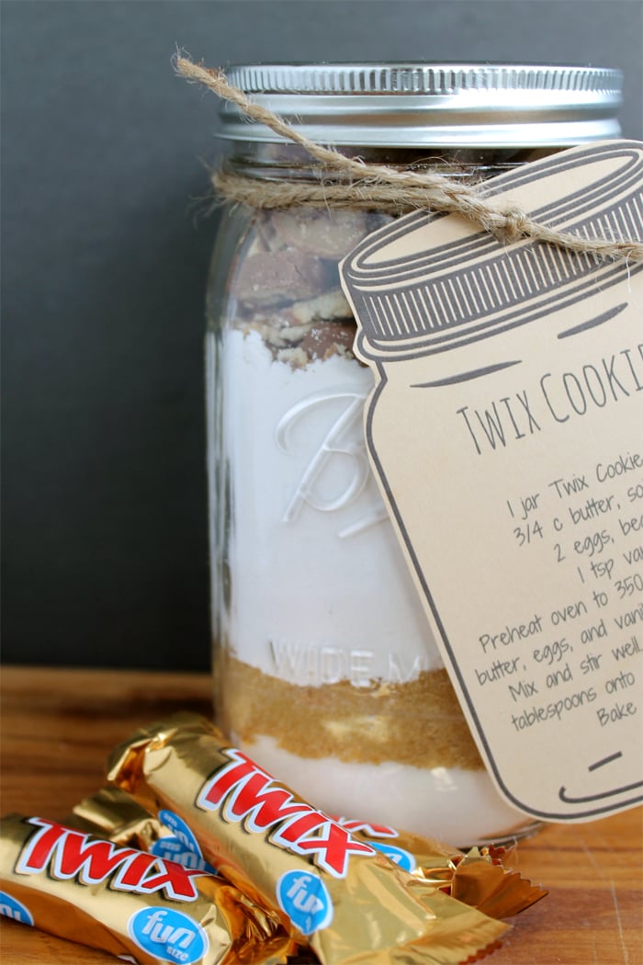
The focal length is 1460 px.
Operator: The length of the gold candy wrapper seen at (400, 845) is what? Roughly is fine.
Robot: ~110 mm
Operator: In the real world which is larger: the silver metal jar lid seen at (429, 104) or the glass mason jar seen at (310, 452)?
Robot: the glass mason jar
